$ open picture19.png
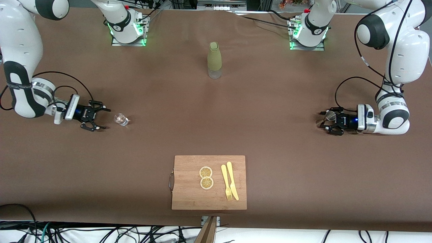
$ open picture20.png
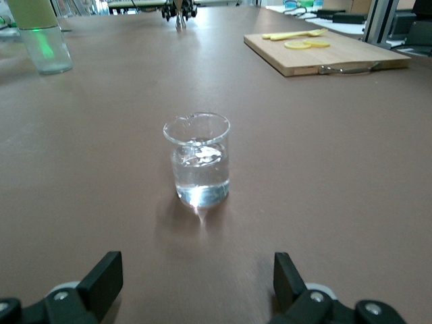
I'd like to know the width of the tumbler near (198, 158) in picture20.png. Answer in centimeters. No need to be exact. 4
